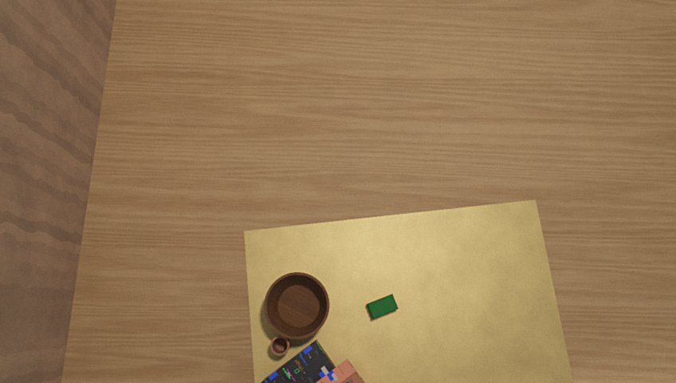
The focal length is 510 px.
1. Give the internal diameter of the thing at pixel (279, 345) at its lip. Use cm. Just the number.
2.5
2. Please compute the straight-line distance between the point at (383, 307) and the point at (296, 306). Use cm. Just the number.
15.3
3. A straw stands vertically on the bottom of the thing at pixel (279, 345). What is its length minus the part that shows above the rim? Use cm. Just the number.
4.4
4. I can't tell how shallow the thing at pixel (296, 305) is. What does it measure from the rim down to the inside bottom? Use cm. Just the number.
6.1
